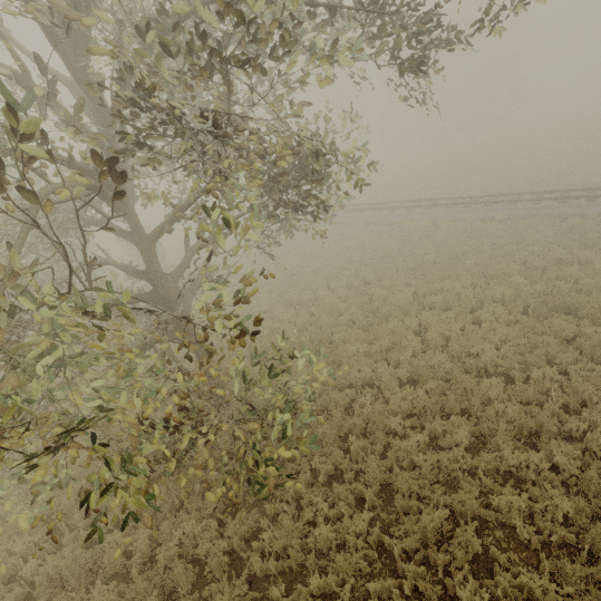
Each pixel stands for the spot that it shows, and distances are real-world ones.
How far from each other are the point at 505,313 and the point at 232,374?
9.50m

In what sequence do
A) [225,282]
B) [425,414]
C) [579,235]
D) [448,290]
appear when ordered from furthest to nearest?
1. [579,235]
2. [448,290]
3. [425,414]
4. [225,282]

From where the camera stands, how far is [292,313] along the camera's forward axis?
1485cm

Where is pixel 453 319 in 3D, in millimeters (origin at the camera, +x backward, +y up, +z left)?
(-11938, -653, -5216)

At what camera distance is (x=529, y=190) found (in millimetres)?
22572

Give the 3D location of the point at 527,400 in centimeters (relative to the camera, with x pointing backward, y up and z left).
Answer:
(-822, -239, -541)

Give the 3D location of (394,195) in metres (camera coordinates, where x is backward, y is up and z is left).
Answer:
(-28.98, 8.54, -7.69)

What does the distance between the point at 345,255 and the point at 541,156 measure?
2498 cm

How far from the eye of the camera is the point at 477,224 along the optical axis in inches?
749

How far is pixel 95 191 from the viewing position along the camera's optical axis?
681 cm

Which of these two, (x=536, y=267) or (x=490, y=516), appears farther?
(x=536, y=267)

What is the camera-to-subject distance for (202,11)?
372cm

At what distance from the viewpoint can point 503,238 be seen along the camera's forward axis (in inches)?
672

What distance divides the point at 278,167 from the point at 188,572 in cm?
759

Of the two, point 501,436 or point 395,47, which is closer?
point 395,47

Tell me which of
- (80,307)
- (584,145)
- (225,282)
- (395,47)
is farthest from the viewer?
(584,145)

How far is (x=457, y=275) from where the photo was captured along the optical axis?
1459 centimetres

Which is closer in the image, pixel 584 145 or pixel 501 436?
pixel 501 436

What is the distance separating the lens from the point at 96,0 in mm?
5588

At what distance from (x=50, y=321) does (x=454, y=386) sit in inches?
341
